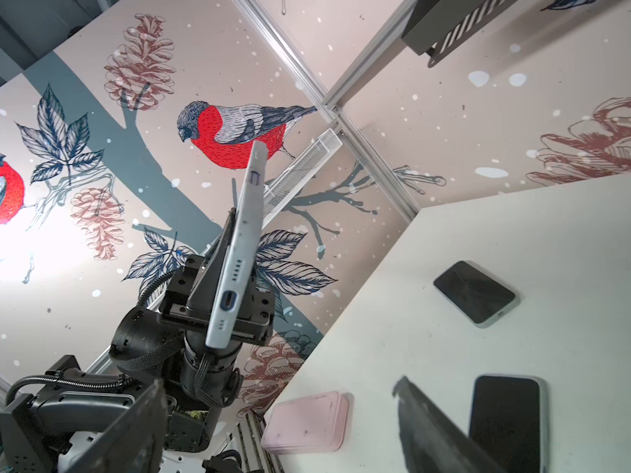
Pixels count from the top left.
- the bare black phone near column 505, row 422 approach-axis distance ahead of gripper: 138 mm
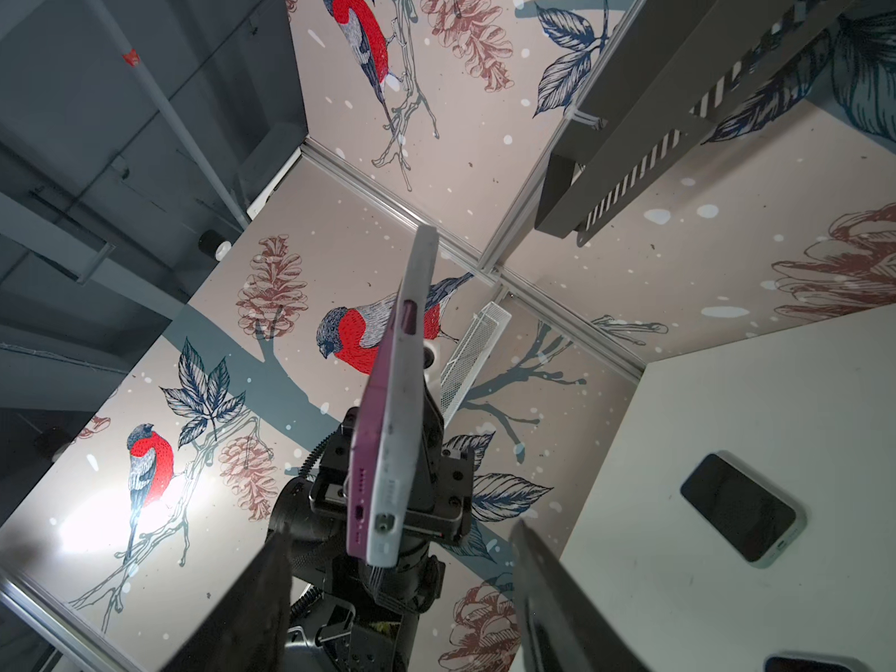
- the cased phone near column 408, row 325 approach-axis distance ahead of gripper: 59 mm
